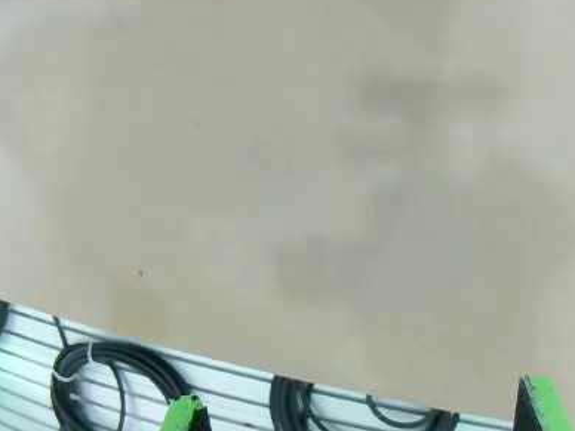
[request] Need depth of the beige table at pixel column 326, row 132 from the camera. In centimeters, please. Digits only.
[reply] 31.3
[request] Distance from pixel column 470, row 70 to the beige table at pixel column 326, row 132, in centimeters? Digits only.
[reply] 9.1
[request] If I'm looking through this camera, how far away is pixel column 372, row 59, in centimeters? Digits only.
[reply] 30.0
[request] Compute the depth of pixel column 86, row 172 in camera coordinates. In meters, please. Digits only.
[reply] 0.358
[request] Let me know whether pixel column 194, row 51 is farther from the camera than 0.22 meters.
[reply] yes
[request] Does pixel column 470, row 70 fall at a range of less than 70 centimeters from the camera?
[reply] yes
